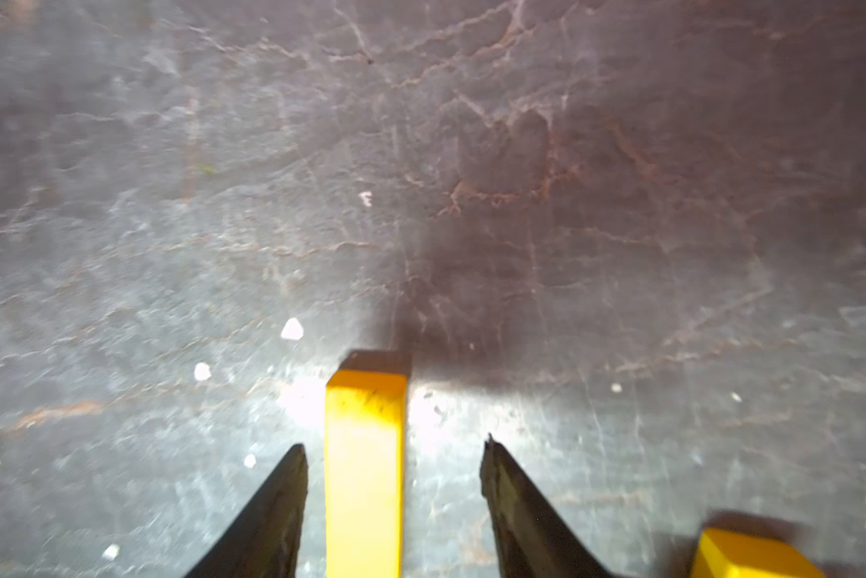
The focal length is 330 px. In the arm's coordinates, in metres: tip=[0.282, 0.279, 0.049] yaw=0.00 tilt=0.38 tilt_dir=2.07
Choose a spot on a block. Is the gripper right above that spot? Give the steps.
Block: at (365, 474)
Spot straight below the gripper: (408, 416)
Error right in the picture ≈ -0.016 m
Error up in the picture ≈ -0.022 m
Picture right, in the arm's axes = (cos(yaw), sin(yaw)) = (cos(0.00), sin(0.00)) = (1.000, 0.000)
Picture up, in the arm's axes = (-sin(yaw), cos(yaw)) = (0.000, 1.000)
Move = error right × picture right + error up × picture up = -0.016 × (1.000, 0.000) + (-0.022) × (0.000, 1.000) = (-0.016, -0.022) m
Goal = tip + move = (0.282, 0.279) + (-0.016, -0.022) = (0.266, 0.257) m
Distance to move = √((-0.016)² + (-0.022)²) = 0.027 m
Lined up (within 0.02 m)? 0.027 ≥ 0.02, so no
